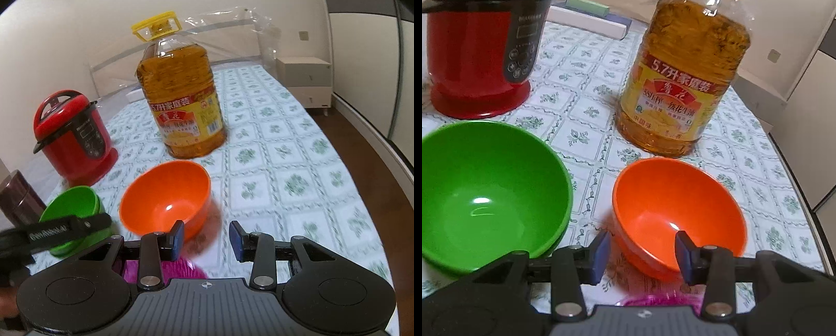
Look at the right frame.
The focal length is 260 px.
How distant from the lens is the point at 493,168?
0.241 m

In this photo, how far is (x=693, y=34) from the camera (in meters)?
0.323

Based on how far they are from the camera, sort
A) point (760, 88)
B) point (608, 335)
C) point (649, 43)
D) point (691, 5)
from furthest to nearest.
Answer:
1. point (760, 88)
2. point (649, 43)
3. point (691, 5)
4. point (608, 335)

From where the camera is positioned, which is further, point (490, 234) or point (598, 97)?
point (598, 97)

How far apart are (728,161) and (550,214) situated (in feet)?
1.286

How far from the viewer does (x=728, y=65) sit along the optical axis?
0.354 meters

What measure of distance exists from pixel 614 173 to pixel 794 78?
1.931m

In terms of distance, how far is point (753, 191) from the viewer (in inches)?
17.69

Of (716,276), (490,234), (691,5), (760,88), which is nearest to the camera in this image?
(716,276)

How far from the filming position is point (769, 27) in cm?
141.1

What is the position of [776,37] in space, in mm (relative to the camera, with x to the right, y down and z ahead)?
(1046, -957, 1446)

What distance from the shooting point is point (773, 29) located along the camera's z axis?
1418 millimetres

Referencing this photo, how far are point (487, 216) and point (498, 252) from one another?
0.140 ft

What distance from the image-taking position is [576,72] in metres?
0.578

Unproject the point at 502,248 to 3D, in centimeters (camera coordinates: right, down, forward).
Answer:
(-11.7, 7.3, 20.7)

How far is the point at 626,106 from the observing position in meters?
0.444

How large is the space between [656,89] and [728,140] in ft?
0.871

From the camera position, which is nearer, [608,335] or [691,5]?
[608,335]

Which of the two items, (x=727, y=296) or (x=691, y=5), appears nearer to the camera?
(x=727, y=296)

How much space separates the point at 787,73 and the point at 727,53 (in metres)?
1.745

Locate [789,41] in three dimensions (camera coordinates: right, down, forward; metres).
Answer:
(1.158, -0.946, 1.440)

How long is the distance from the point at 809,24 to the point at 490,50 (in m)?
2.016

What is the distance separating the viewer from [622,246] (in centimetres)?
24.1
